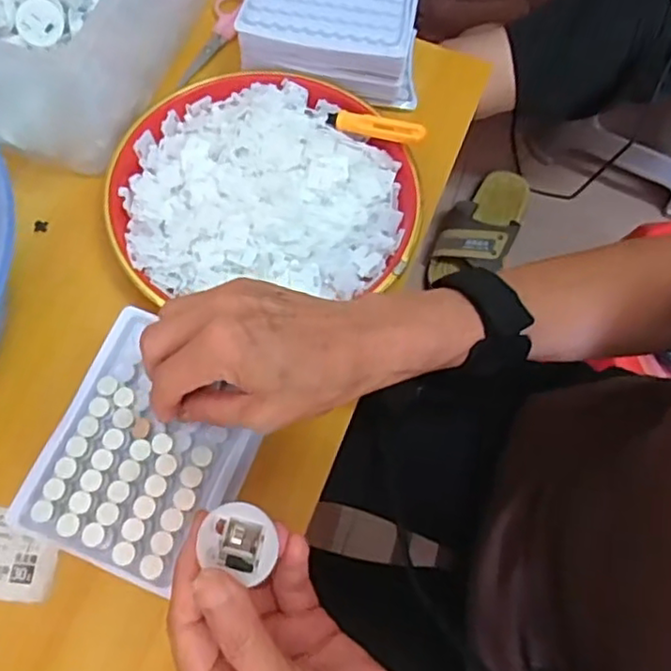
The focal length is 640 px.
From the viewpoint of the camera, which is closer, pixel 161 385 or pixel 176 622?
pixel 176 622

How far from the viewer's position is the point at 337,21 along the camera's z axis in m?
0.476

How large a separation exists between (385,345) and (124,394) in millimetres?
145

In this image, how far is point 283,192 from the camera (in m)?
0.441

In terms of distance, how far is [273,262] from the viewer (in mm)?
429

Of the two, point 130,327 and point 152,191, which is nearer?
point 130,327

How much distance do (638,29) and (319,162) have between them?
1.912 ft

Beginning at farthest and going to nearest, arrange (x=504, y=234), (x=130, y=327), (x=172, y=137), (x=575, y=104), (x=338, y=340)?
1. (x=504, y=234)
2. (x=575, y=104)
3. (x=172, y=137)
4. (x=130, y=327)
5. (x=338, y=340)

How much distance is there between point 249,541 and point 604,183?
102.2 centimetres

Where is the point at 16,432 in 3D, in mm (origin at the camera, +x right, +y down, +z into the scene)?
(-206, 62, 410)

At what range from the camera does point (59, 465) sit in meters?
0.329

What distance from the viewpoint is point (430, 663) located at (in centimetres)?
41.3

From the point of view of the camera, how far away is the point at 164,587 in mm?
316

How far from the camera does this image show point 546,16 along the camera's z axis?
0.821 m

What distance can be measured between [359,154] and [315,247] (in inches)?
3.24

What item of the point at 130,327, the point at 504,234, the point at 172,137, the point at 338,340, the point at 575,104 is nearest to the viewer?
the point at 338,340

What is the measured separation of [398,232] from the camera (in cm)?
45.9

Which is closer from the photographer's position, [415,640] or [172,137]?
[415,640]

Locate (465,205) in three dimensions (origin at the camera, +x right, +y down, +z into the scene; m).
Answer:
(0.203, -0.205, 1.004)

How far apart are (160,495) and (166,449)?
2.4cm

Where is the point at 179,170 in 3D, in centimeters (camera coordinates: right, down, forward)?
(-11.2, -11.9, 45.3)

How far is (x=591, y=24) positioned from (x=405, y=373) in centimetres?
70.8

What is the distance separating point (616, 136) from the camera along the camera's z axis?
1046 millimetres
